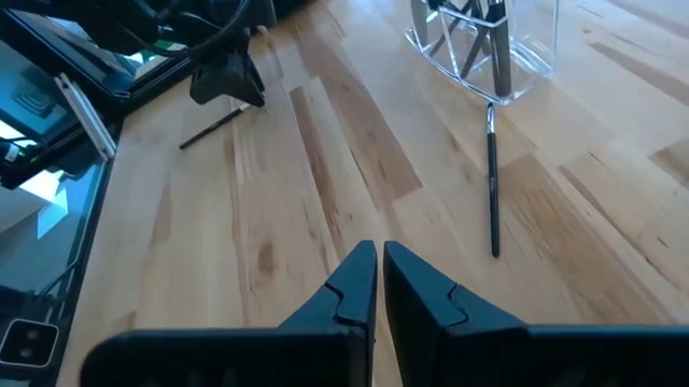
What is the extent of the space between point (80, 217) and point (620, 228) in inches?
23.80

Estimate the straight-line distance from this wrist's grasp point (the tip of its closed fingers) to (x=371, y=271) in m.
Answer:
0.027

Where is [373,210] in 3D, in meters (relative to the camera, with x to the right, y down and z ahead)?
(0.018, 0.013, 0.290)

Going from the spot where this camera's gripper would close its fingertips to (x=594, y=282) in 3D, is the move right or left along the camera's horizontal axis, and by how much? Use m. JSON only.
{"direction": "right", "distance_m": 0.128}

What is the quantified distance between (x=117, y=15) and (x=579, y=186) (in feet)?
1.180

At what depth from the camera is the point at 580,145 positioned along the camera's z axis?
0.806 ft

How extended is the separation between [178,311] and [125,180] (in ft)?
0.884

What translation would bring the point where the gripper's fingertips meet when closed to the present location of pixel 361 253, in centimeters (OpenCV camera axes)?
(-0.8, -0.3, -1.5)

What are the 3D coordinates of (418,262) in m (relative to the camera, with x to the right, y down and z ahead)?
(0.017, 0.017, 0.088)

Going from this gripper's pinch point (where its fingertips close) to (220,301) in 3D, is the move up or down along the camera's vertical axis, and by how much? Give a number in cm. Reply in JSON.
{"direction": "down", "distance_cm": 7.5}

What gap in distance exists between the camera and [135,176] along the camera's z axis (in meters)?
0.486

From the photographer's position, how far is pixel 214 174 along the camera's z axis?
0.411m

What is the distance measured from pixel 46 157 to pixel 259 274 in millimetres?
600

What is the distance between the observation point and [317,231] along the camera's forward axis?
302 mm

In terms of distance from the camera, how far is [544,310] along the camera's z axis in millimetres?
201

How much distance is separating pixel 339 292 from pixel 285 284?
22.8 centimetres

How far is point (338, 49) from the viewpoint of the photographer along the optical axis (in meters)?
0.447

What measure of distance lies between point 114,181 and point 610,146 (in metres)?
0.586

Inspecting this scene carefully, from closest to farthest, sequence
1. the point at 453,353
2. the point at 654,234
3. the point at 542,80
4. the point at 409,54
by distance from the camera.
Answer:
the point at 453,353
the point at 654,234
the point at 542,80
the point at 409,54

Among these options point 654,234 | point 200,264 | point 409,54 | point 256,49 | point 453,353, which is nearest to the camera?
point 453,353

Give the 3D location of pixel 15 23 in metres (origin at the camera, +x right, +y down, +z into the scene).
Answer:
(-0.464, -0.236, 0.482)

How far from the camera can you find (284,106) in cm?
42.7

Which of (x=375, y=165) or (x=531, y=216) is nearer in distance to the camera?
(x=531, y=216)

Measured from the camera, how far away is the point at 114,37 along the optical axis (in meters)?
0.280

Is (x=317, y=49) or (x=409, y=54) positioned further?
(x=317, y=49)

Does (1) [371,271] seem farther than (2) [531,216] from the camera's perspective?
No

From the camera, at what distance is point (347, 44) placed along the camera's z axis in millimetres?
446
